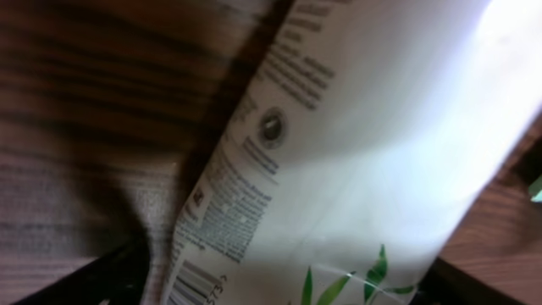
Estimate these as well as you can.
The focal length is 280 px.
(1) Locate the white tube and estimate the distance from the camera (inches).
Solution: column 340, row 152, 2.1 in
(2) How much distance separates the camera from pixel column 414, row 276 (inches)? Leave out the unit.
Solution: 2.6
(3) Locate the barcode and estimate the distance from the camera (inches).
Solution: column 190, row 284, 3.1 in
